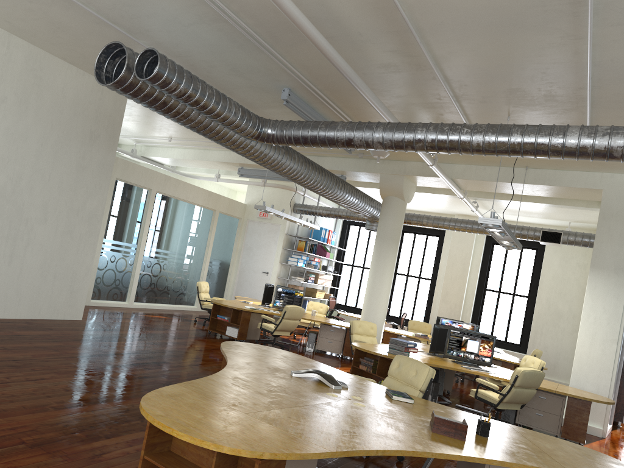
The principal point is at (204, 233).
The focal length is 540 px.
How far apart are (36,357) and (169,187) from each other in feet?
26.1

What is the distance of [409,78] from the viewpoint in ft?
22.9

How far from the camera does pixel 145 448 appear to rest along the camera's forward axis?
3.40 metres

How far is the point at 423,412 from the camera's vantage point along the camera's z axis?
4.57 m

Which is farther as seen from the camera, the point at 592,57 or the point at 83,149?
the point at 83,149

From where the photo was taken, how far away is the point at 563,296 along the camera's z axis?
15223mm

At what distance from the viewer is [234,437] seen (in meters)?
2.97

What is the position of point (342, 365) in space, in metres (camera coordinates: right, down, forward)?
(2.85, 2.70, 11.12)

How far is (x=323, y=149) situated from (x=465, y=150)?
5.88 metres

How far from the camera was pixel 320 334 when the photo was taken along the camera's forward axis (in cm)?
1224

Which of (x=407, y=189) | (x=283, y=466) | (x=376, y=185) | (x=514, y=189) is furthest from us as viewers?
(x=376, y=185)

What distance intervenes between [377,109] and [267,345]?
627 cm

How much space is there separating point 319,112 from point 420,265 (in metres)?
16.7

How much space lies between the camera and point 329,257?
17.8 meters

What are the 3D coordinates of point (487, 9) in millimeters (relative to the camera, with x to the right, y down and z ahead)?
(2640, -2089, 5028)

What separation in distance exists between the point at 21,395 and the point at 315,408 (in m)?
2.89

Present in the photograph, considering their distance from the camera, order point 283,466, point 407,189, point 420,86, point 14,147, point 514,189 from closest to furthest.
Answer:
point 283,466
point 420,86
point 14,147
point 514,189
point 407,189

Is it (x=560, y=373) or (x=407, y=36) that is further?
(x=560, y=373)

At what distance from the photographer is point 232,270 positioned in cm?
1719

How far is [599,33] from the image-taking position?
505cm

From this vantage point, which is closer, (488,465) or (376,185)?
(488,465)

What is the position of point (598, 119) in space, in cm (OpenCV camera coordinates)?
(518, -151, 710)

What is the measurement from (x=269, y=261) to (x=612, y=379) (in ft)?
30.0
